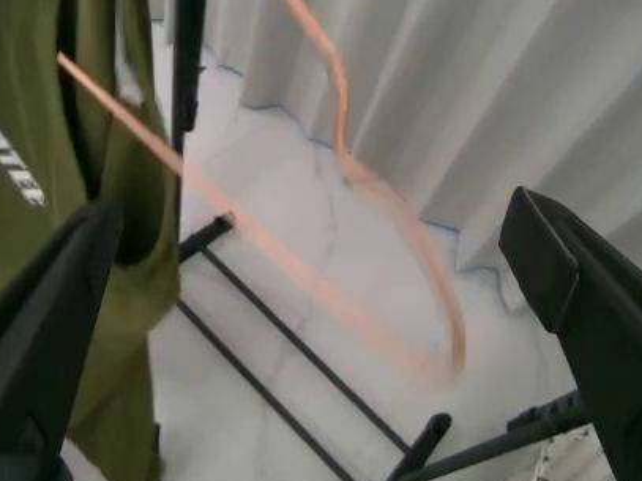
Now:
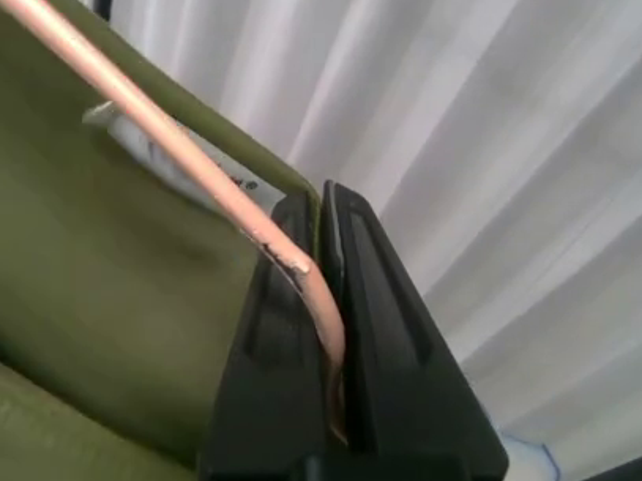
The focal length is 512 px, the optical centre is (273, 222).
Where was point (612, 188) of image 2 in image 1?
out of view
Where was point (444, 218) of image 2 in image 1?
[538, 131]
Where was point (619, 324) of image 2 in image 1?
out of view
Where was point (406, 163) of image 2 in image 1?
[499, 74]
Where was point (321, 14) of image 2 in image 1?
out of view
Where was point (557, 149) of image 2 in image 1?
out of view
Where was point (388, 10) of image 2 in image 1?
out of view
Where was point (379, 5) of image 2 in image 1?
out of view
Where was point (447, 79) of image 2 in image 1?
out of view
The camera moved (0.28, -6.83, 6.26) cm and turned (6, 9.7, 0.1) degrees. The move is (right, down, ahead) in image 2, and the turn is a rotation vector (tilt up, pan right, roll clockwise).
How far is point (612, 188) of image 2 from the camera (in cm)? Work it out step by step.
Match in image 1: out of view, so can't triangulate
Depth by eye ≈ 88.7 cm
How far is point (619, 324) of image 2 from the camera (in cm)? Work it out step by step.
Match in image 1: out of view, so can't triangulate
Depth by eye ≈ 100.6 cm
